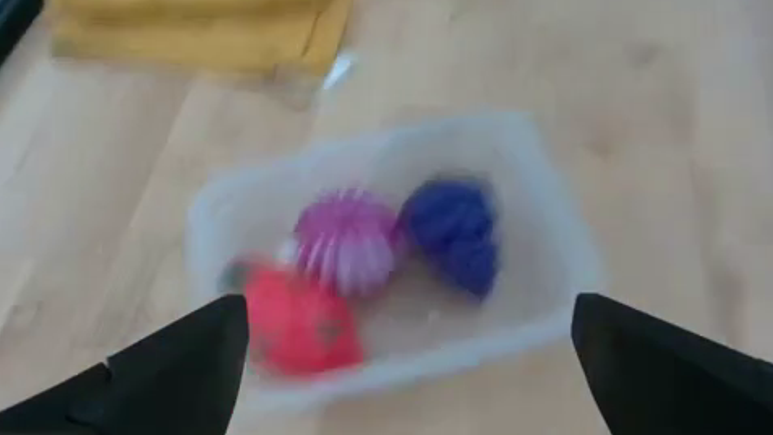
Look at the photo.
estimated width of the pink ball at (350, 239) - 2.1 inches
